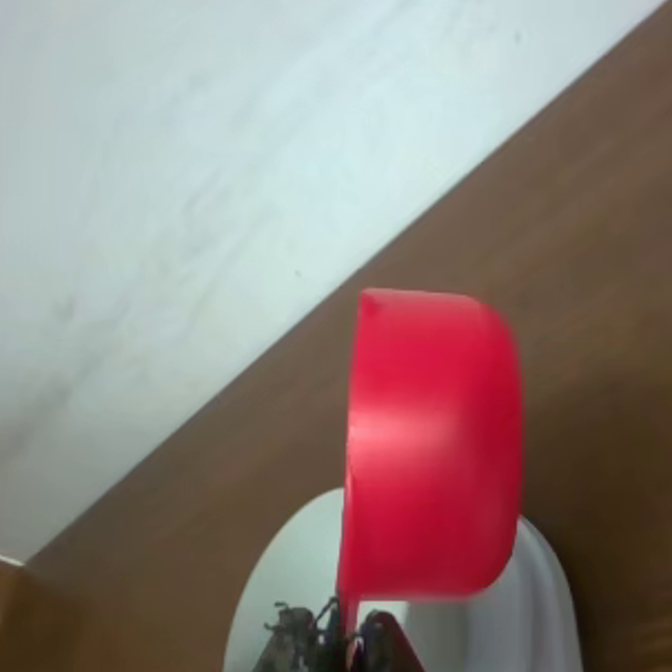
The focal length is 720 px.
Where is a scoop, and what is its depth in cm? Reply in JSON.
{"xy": [433, 395], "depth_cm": 9.5}
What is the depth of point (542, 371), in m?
0.391
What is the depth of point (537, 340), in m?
0.407
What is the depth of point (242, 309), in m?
0.680
